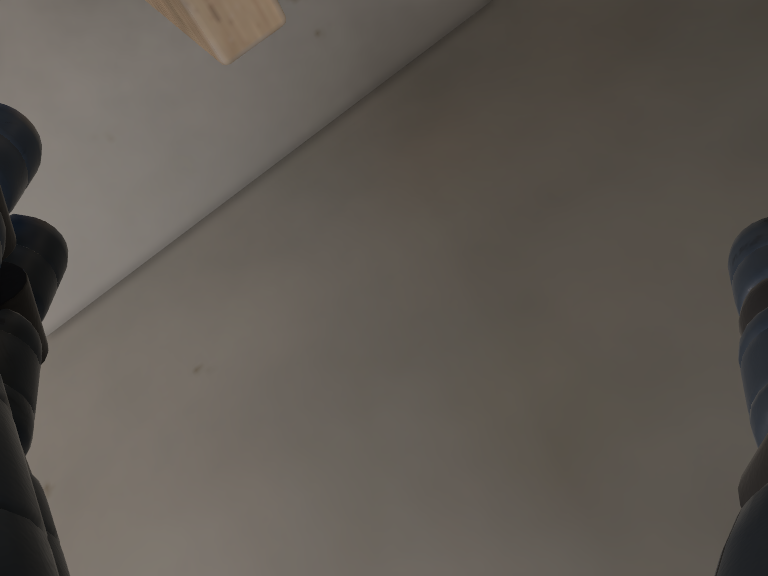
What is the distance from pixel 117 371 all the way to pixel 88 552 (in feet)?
0.82

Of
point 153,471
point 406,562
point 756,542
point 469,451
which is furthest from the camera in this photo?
point 153,471

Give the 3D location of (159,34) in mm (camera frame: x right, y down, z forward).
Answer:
(-298, -337, 854)

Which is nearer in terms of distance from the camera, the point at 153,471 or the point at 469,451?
the point at 469,451

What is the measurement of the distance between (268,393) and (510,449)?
0.989ft

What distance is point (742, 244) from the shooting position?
123mm

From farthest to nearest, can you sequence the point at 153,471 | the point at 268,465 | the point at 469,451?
the point at 153,471 > the point at 268,465 > the point at 469,451

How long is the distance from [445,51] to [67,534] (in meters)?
0.88

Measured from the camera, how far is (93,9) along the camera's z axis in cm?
79.9

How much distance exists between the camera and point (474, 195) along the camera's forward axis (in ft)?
2.74

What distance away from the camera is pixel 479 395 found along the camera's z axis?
659 mm

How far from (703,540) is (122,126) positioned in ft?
2.76

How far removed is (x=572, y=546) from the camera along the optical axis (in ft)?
1.78

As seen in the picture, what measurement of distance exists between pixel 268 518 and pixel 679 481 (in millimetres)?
396

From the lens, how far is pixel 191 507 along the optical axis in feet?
2.33

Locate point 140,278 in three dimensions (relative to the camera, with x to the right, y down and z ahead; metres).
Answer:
(-0.379, -0.015, 1.000)

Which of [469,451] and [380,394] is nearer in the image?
[469,451]

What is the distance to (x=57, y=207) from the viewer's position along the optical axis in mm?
904

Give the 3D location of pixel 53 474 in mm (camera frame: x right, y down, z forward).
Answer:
(-421, 237, 818)

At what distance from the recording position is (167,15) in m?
0.34

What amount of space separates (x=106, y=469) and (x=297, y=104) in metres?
0.60

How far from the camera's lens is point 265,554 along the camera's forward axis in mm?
642

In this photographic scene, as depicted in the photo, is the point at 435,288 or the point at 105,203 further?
the point at 105,203
